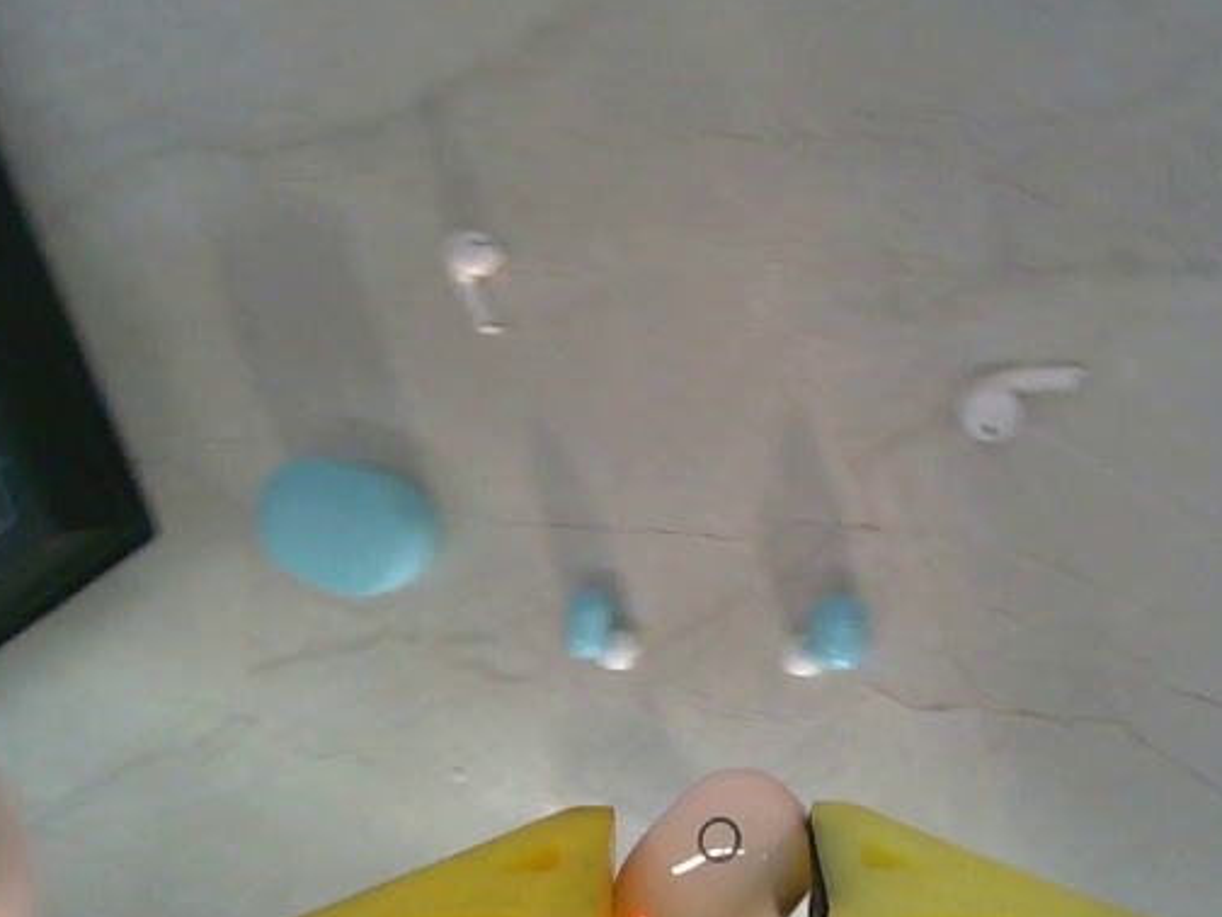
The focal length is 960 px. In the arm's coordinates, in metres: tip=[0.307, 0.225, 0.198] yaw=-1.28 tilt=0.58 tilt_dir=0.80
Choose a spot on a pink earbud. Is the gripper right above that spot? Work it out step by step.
Pink earbud: at (711, 872)
Going straight down, the gripper lands at: (709, 857)
Error right in the picture ≈ 0.002 m
Error up in the picture ≈ 0.001 m
Picture right, in the arm's axes = (cos(yaw), sin(yaw)) = (cos(-1.28), sin(-1.28)) = (0.287, -0.958)
Picture up, in the arm's axes = (-sin(yaw), cos(yaw)) = (0.958, 0.287)
Move = error right × picture right + error up × picture up = 0.002 × (0.287, -0.958) + 0.001 × (0.958, 0.287) = (0.002, -0.002) m
New position = tip + move = (0.307, 0.225) + (0.002, -0.002) = (0.309, 0.223) m
Length of the move = √(0.002² + (-0.002)²) = 0.003 m
Lined up (within 0.02 m)? 0.003 < 0.02, so yes
